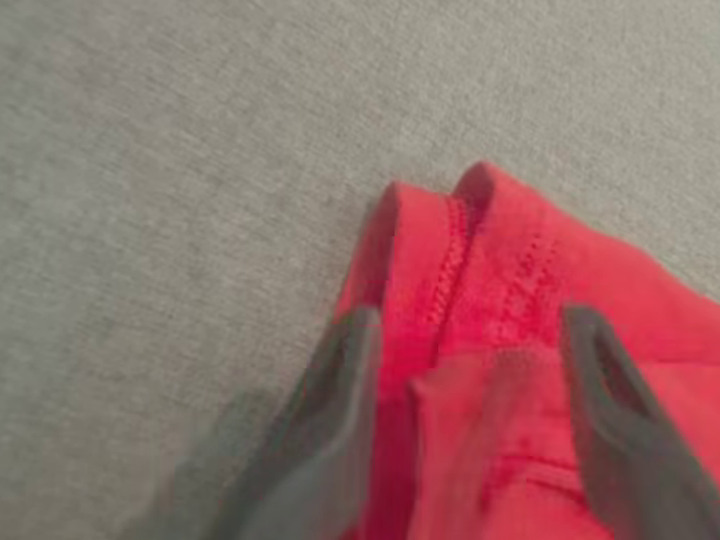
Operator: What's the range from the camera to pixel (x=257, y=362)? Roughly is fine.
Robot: 0.14 m.
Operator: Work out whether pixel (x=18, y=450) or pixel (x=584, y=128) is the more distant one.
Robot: Pixel (x=584, y=128).
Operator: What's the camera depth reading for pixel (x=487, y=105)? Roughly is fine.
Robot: 0.18 m.
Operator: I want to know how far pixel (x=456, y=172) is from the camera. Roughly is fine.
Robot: 0.17 m.
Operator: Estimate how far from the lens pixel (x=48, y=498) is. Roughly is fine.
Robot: 0.12 m.
